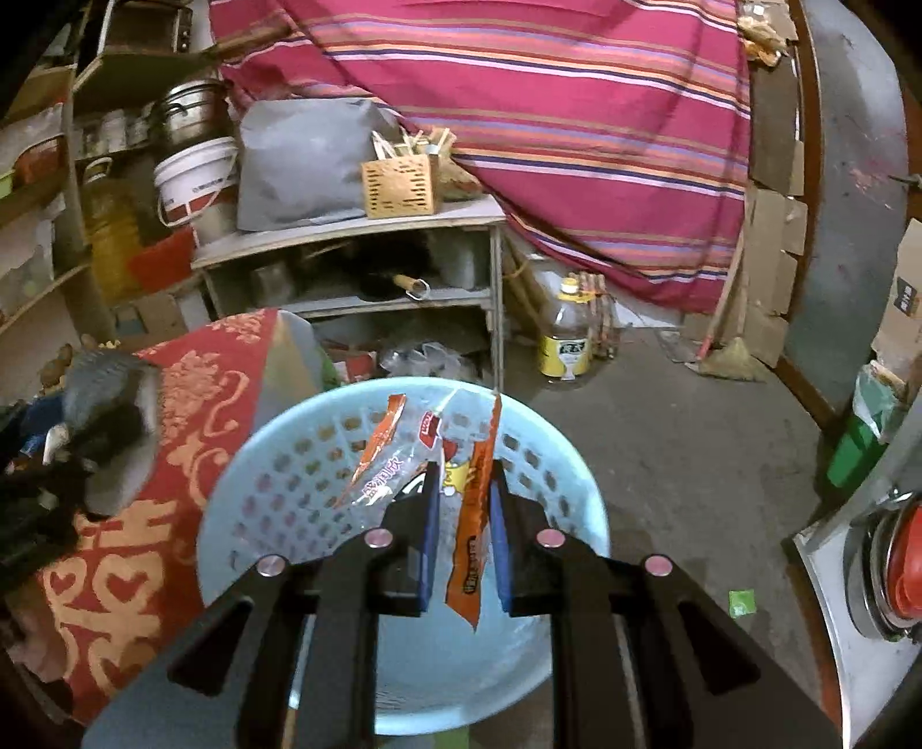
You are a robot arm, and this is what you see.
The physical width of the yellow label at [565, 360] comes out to 15 centimetres.
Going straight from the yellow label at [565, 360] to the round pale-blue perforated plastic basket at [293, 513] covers 87 centimetres.
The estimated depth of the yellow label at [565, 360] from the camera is 99 centimetres.
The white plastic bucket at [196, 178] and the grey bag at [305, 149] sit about 42 centimetres from each other.
